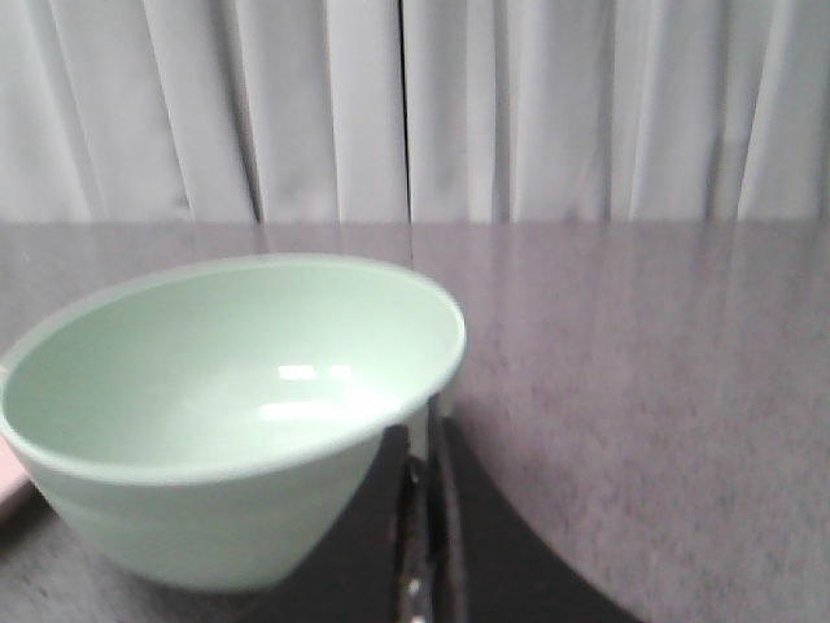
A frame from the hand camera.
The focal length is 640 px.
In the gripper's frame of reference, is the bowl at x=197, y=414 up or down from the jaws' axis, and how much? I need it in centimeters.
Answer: Move the gripper 11.7cm down.
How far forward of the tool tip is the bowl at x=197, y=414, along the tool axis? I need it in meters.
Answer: 0.215m more.
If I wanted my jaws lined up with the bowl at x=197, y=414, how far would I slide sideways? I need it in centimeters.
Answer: Maybe 12.4cm to the left.
